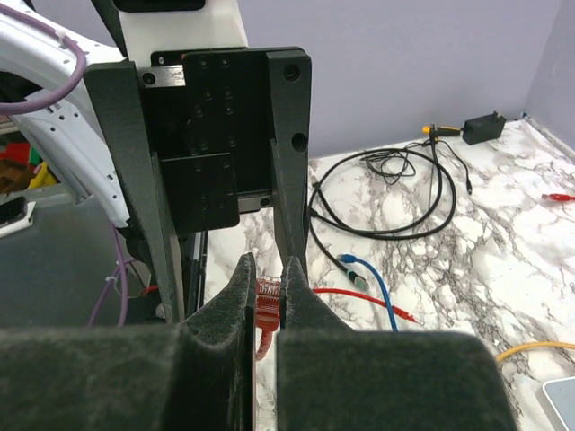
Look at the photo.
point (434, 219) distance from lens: 0.611 metres
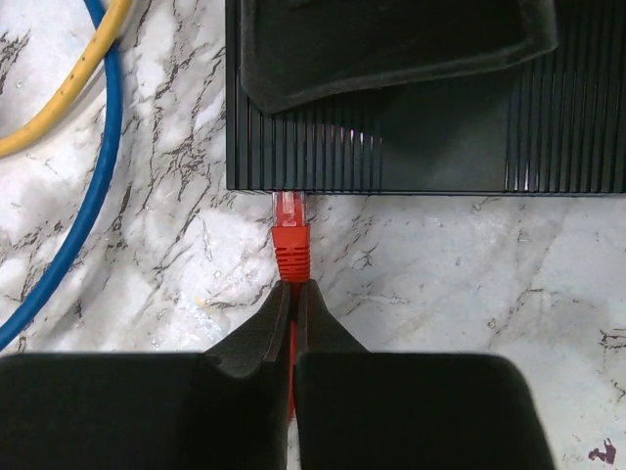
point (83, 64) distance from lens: 0.141 metres
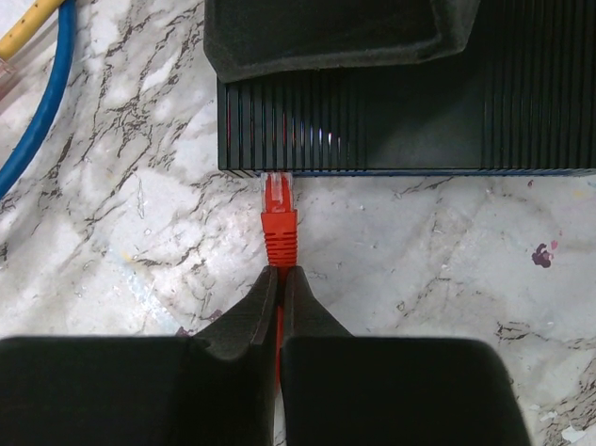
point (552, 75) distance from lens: 0.118 metres
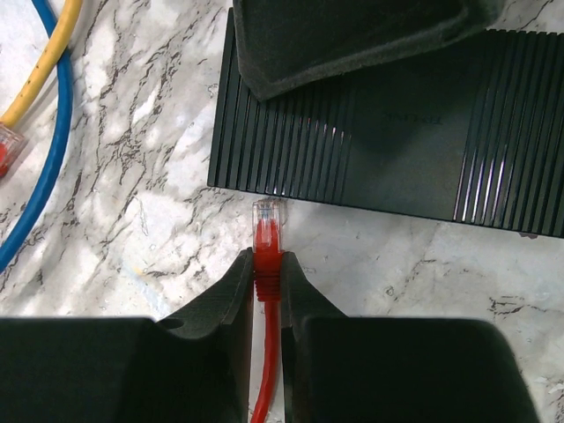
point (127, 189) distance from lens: 0.163 metres
